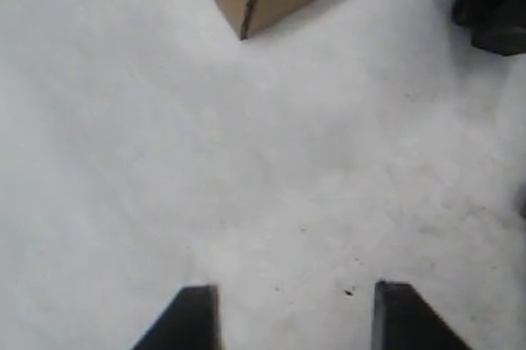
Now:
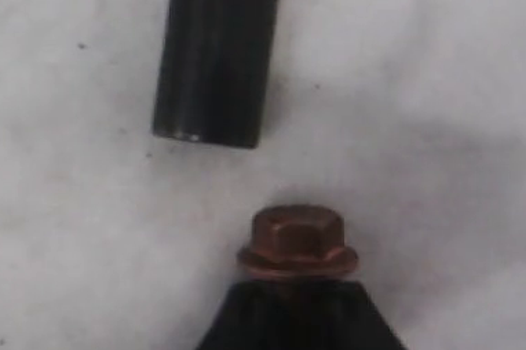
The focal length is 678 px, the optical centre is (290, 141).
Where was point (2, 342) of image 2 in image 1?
[508, 266]
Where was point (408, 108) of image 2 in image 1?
out of view
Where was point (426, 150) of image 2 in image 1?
out of view
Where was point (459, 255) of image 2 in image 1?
out of view
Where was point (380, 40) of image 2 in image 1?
out of view
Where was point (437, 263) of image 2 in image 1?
out of view
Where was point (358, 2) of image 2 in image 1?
out of view
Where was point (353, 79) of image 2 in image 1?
out of view
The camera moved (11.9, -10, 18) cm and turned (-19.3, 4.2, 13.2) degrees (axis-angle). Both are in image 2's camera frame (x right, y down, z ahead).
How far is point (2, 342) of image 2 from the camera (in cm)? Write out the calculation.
Same point in image 1: (508, 266)
Lens distortion: small
Corrected for the turn = (508, 266) rotated by (19.3, -4.2, -13.2) degrees = (452, -10)
Shift in x = 452 - 2 = 450 px
Pixels from centre = 452 - 290 = 162 px
Depth = (focal length * move right - pixels from centre * move ahead) / shift = (678 * 11.9 - 162 * 18) / 450 = (8068.2 - 2916) / 450 = 5152.2 / 450 = 11.4 cm
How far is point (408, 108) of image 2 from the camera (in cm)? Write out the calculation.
Same point in image 1: out of view, so can't triangulate
Depth by eye ≈ 12.9 cm
